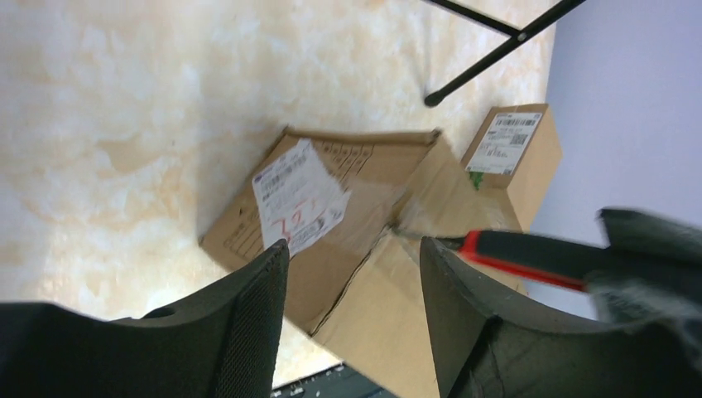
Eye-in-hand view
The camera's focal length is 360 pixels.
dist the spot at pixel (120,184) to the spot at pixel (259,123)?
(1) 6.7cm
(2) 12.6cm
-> (2) 12.6cm
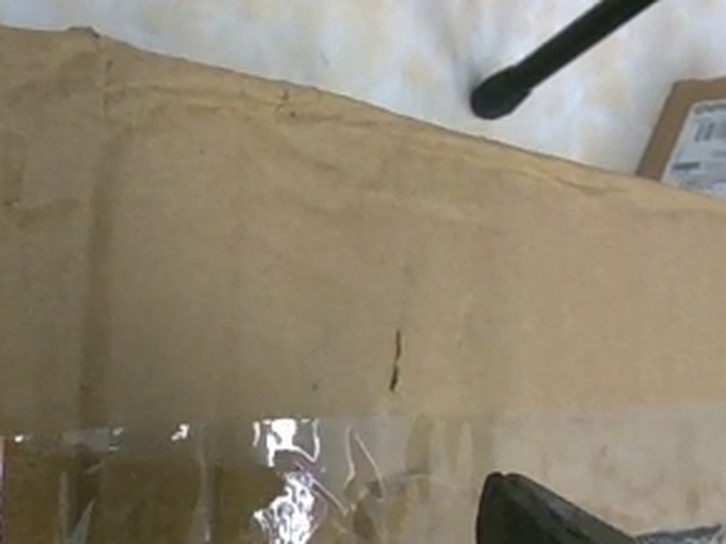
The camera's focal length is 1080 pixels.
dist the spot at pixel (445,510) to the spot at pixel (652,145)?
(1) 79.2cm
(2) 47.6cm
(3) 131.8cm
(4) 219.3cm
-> (2) 47.6cm
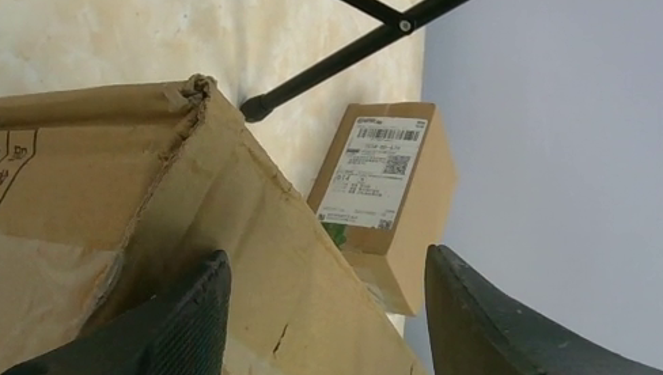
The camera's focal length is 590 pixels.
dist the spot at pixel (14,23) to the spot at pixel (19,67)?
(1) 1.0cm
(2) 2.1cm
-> (2) 2.1cm
